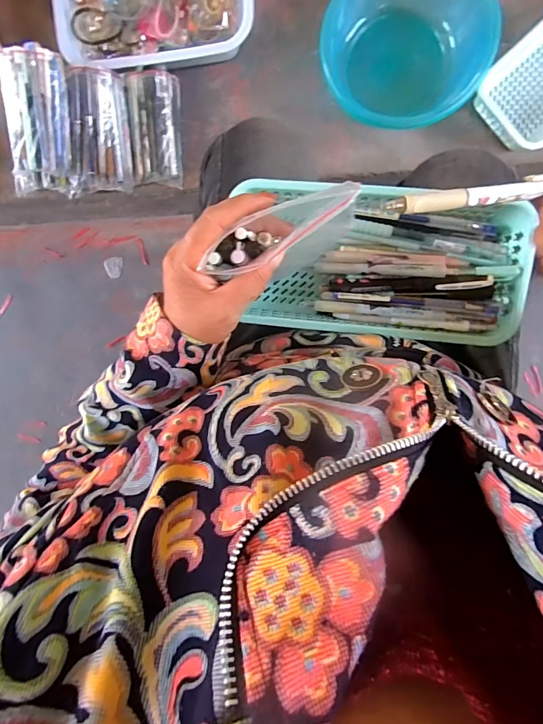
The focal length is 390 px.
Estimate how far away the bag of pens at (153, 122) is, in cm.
61.1
